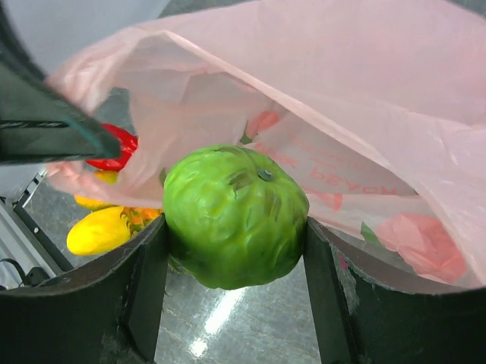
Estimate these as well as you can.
**Question:** Should someone behind the camera, looking the same way, grab the yellow mango near (103, 230) with their left or right hand to avoid reaching across their body?
A: left B: right
**Answer:** A

**Question:** Suppose something hits the green fruit near (235, 208) on the side opposite the red pepper near (129, 142). Does the green fruit near (235, 208) move right or left in the image?
A: right B: left
**Answer:** B

**Question:** Which direction word would mislead someone about where the green fruit near (235, 208) is relative to the red pepper near (129, 142), left or right?
A: left B: right
**Answer:** A

**Question:** Suppose a lens blur is added that grows stronger with distance from the camera. Which of the red pepper near (129, 142) or the green fruit near (235, 208) would be more blurred?
A: the red pepper B: the green fruit
**Answer:** A

**Question:** Suppose a sound pulse were emitted from the camera. Which would it hit later, the green fruit near (235, 208) or the red pepper near (129, 142)?
A: the green fruit B: the red pepper
**Answer:** B

